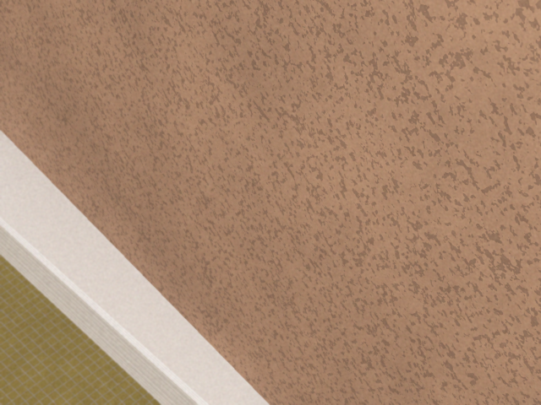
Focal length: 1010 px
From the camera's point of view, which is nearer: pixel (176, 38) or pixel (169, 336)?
pixel (176, 38)
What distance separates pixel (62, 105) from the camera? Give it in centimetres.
40.7
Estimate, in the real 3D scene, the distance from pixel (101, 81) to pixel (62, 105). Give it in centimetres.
4.9
